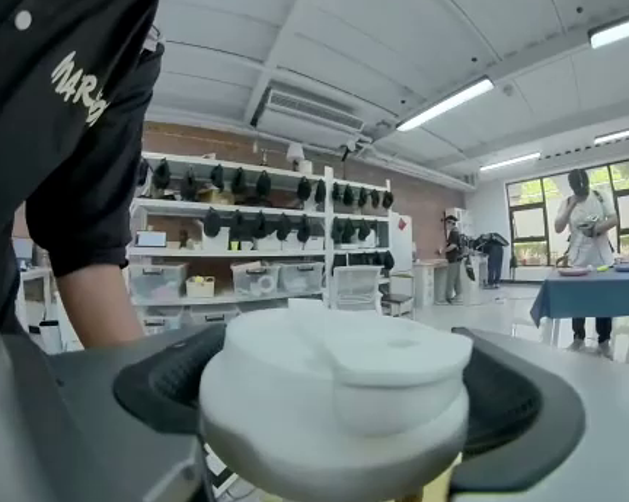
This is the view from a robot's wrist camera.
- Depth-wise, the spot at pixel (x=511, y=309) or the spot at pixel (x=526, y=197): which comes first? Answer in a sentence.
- Between the spot at pixel (x=511, y=309) and the spot at pixel (x=526, y=197), the one more in the foreground is the spot at pixel (x=511, y=309).
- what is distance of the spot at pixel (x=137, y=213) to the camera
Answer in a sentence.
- Seen from the camera, the spot at pixel (x=137, y=213) lies at a depth of 201 centimetres.
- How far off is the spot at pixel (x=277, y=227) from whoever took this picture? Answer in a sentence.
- The camera sees the spot at pixel (x=277, y=227) at a depth of 231 centimetres.
